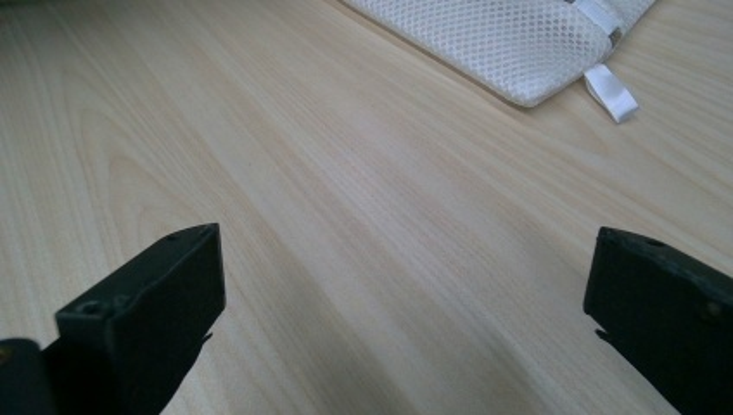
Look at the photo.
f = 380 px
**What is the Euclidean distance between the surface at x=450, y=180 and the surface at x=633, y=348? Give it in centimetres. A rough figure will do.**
9 cm or so.

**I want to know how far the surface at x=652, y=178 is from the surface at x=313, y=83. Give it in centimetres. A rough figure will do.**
Straight line: 16 cm.

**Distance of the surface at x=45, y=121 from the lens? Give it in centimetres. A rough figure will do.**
Roughly 19 cm.

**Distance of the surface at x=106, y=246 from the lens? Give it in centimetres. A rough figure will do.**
Its depth is about 15 cm.

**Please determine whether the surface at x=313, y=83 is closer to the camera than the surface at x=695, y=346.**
no

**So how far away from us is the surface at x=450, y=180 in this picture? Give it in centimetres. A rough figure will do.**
Close to 16 cm.

